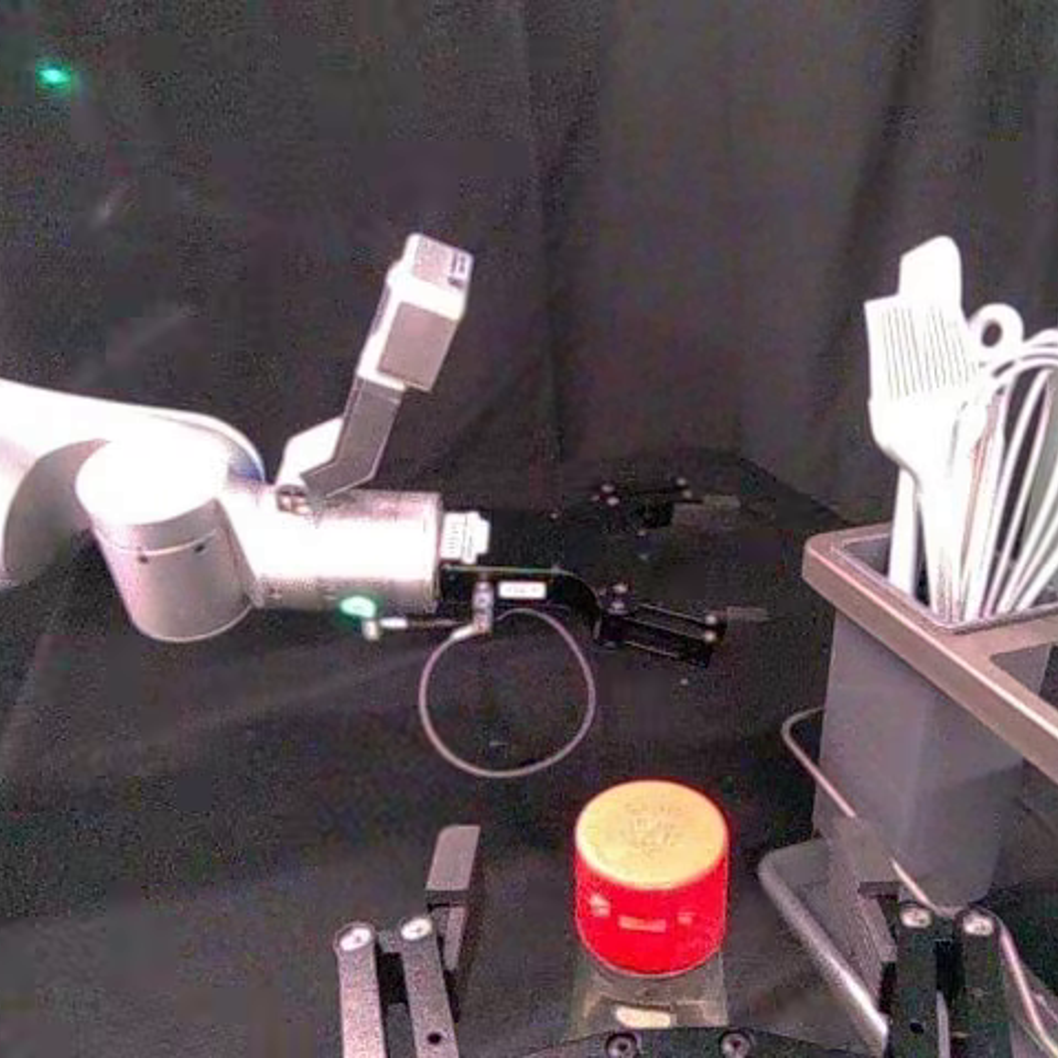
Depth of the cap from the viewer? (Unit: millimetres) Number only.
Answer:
153
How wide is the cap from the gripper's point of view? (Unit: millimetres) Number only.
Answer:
28
